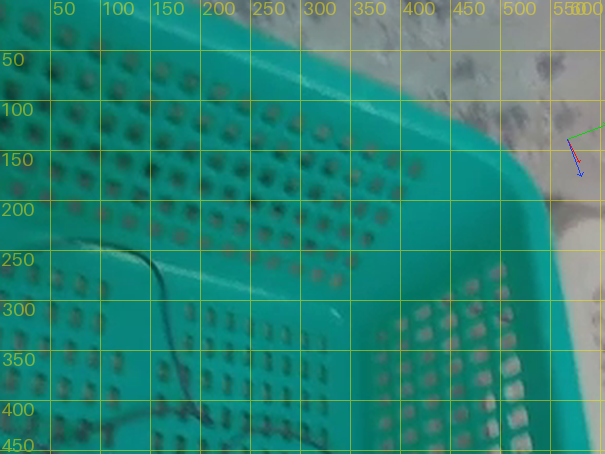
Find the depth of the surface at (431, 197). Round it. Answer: 34 centimetres
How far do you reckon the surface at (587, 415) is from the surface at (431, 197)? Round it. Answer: 11 centimetres
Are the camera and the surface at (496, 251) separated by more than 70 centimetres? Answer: no
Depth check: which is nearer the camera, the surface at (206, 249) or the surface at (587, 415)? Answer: the surface at (587, 415)
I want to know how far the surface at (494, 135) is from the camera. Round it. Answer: 35 centimetres
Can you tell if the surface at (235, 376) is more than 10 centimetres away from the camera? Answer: yes
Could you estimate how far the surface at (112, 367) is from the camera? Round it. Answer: 32 centimetres
